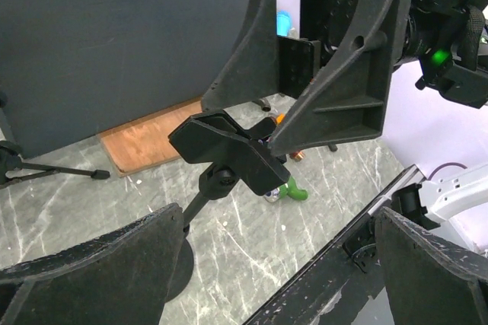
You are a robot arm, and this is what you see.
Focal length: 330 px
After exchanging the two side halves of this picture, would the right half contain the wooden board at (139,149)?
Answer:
yes
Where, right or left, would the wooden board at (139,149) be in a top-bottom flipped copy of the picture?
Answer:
left
